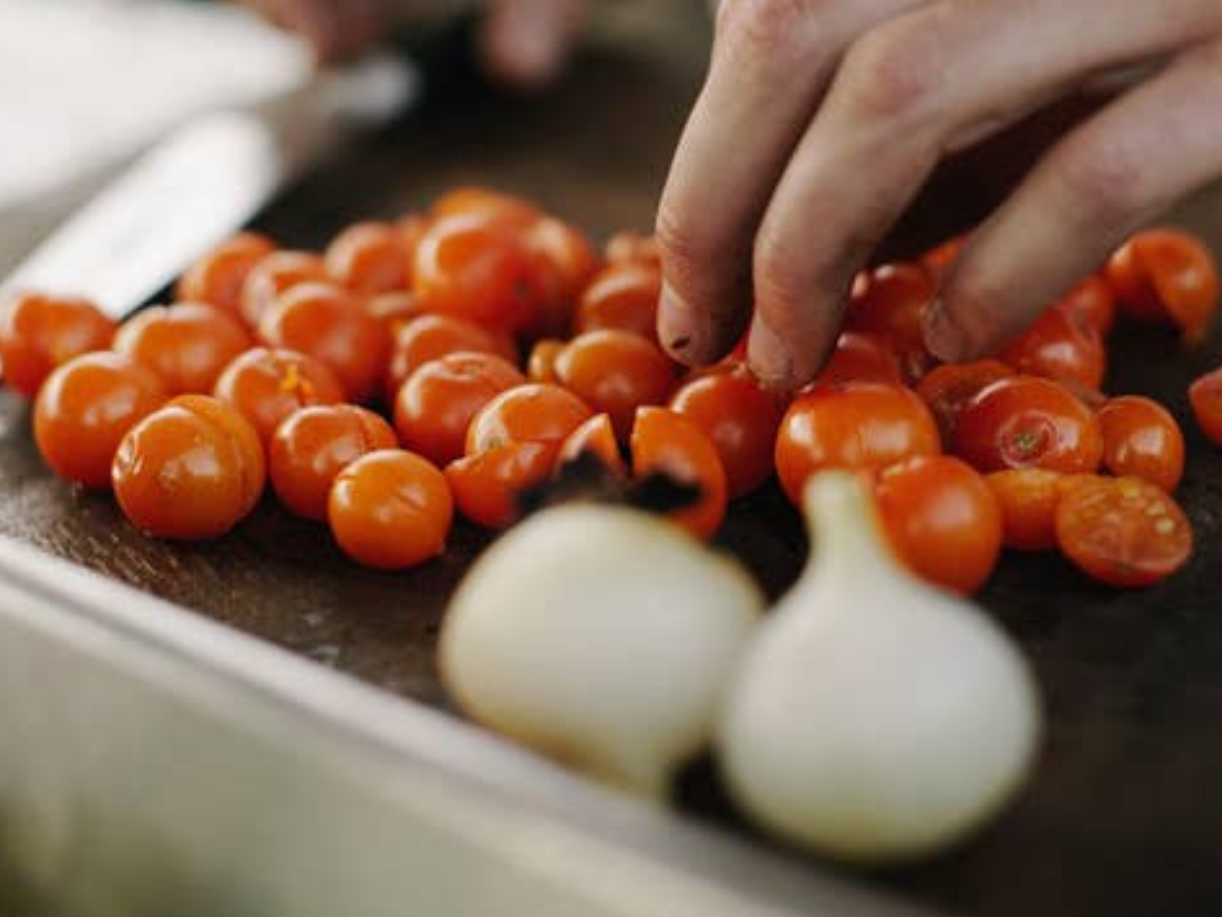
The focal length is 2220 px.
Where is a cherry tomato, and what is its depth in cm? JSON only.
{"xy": [851, 432], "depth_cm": 34.7}
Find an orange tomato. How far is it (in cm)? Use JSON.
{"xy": [189, 471], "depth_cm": 36.1}
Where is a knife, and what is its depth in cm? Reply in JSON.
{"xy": [179, 205], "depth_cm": 48.7}
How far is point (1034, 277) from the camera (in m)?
0.335
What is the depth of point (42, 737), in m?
0.298
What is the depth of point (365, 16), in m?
0.582
